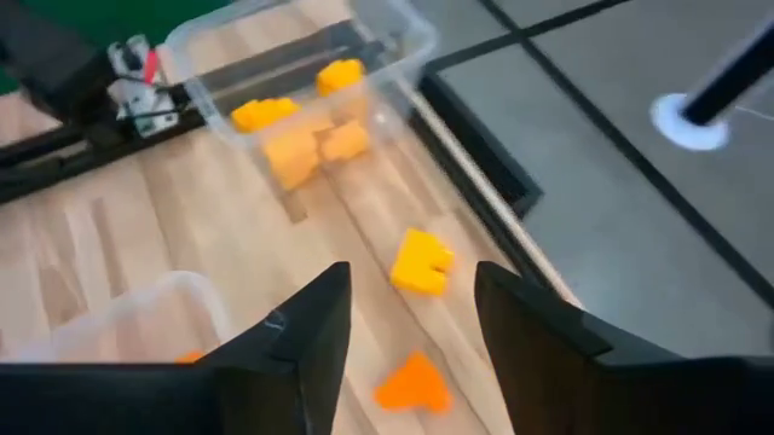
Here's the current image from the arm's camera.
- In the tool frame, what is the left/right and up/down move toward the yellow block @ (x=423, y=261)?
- right by 3.2 centimetres and down by 14.9 centimetres
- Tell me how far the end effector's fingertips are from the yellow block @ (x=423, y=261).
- 33.4 centimetres
